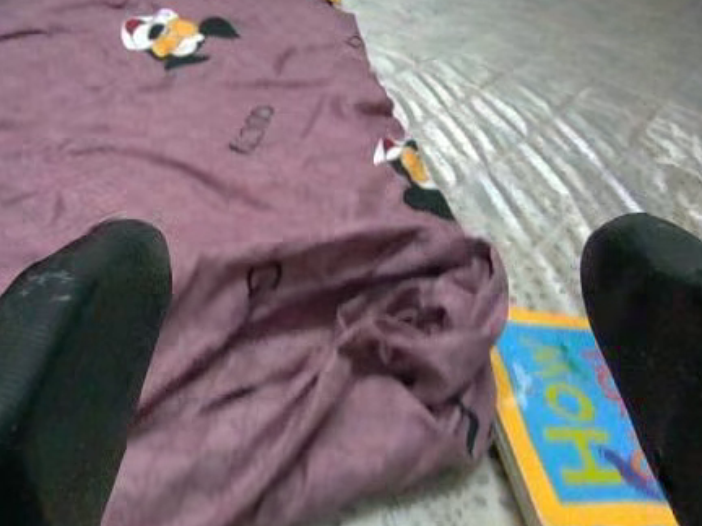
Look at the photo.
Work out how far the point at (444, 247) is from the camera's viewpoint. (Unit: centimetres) 36.7
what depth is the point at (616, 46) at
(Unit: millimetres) 1052
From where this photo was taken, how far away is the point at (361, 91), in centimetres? 68.1
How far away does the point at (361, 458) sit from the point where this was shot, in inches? 12.8
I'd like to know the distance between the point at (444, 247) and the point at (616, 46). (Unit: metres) 0.855
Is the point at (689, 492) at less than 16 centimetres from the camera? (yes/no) yes
